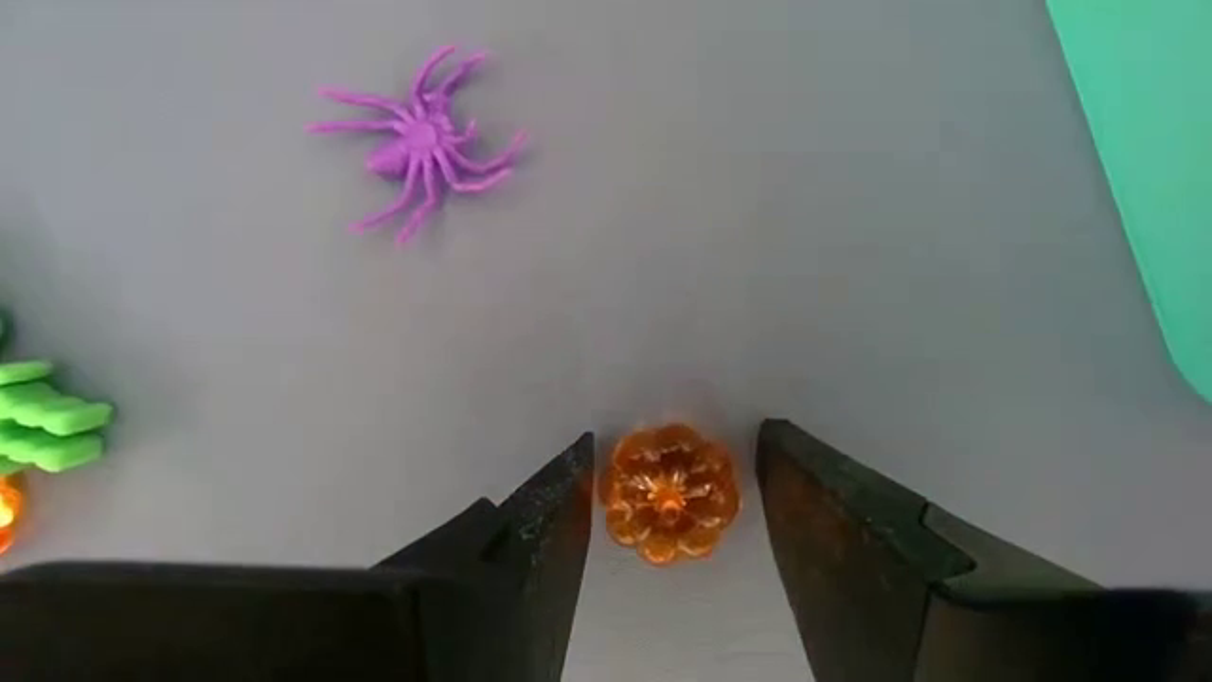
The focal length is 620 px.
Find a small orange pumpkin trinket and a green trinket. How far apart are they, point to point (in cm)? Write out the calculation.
Small orange pumpkin trinket: pixel (667, 495), depth ≈ 9.8 cm
Green trinket: pixel (38, 417), depth ≈ 9.7 cm
Difference across the image ≈ 10.1 cm
Depth difference = 9.8 - 9.7 = 0.1 cm
Straight-line distance = sqrt(difference across the image^2 + depth difference^2) = sqrt(10.1^2 + 0.1^2) = 10.1 cm
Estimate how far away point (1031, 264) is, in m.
0.10
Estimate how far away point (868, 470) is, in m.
0.08
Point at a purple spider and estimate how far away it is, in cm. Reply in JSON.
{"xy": [421, 137], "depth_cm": 9.6}
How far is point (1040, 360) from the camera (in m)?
0.10
